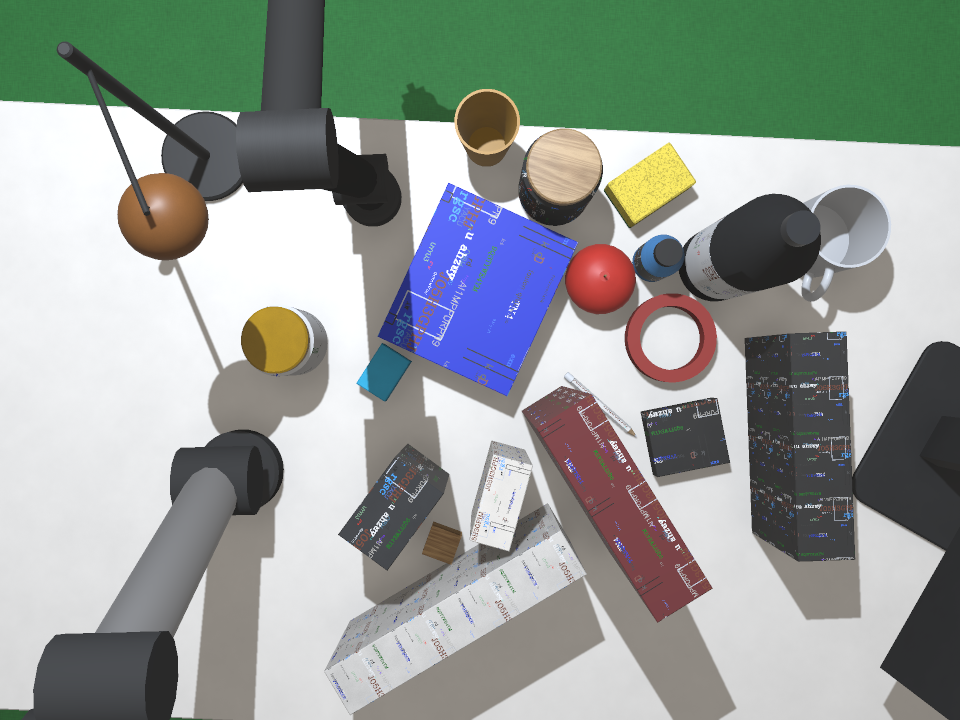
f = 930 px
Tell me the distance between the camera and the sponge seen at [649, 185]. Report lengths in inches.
about 42.8 in

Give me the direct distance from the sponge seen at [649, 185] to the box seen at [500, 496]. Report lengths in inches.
about 16.1 in

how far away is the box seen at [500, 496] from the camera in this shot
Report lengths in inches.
about 37.3 in

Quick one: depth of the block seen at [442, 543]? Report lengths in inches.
about 43.2 in

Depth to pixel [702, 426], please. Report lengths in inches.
about 43.2 in

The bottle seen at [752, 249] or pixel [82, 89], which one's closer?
the bottle seen at [752, 249]

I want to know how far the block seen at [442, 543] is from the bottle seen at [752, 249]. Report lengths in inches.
about 19.4 in

